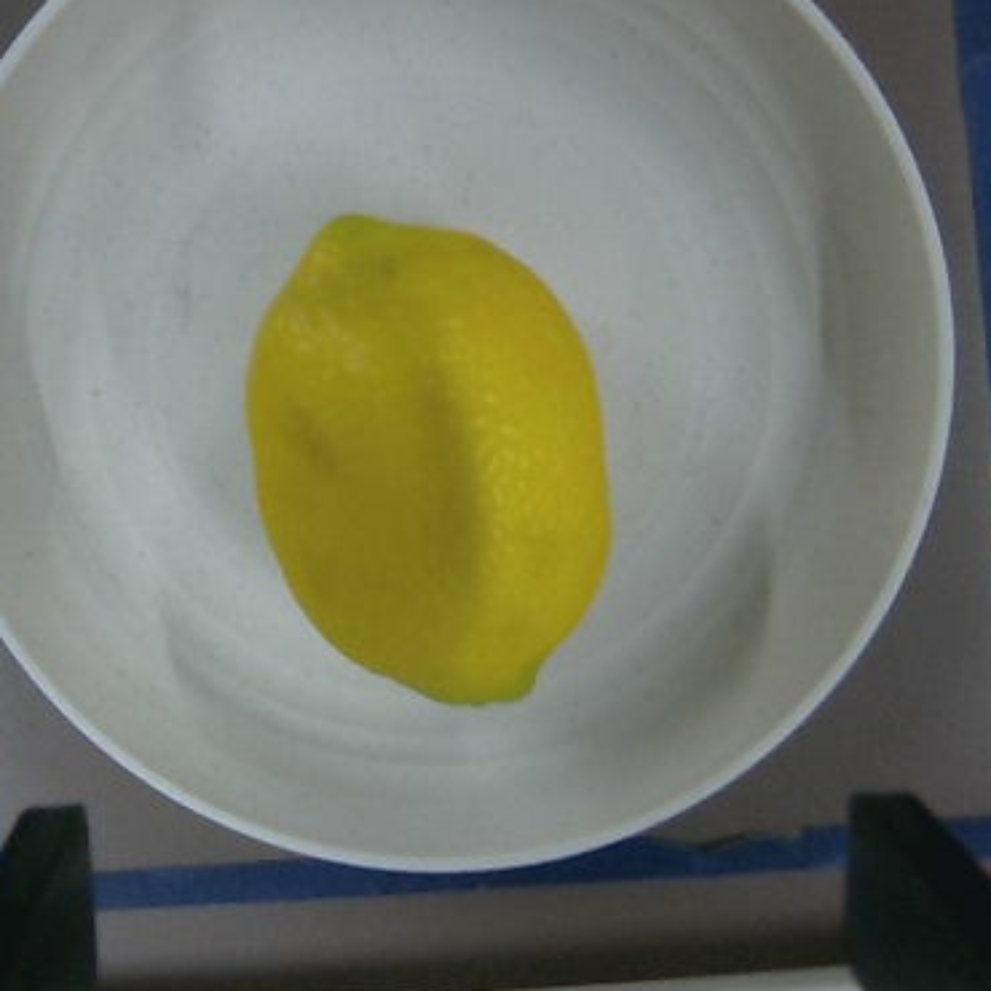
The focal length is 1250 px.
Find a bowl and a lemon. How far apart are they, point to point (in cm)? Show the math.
Bowl: at (491, 38), depth ≈ 24.9 cm
Lemon: at (421, 387), depth ≈ 20.3 cm
Offset across the image ≈ 7.1 cm
Depth offset = 24.9 - 20.3 = 4.6 cm
Total distance = sqrt(offset across the image^2 + depth offset^2) = sqrt(7.1^2 + 4.6^2) = 8.5 cm
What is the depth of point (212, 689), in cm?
26.9
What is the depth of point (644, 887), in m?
0.275
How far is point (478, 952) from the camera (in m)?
0.282
